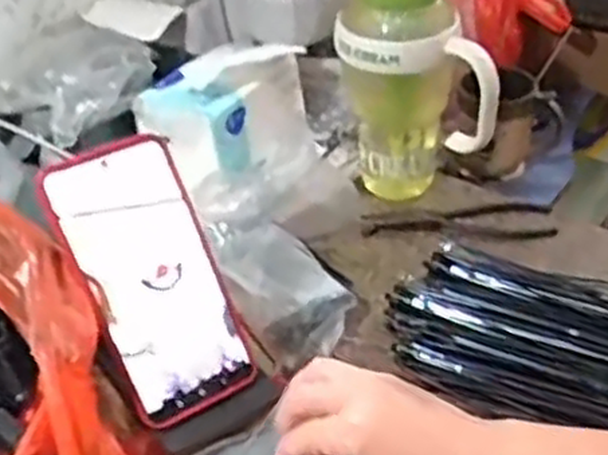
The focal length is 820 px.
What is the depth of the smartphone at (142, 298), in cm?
48.7
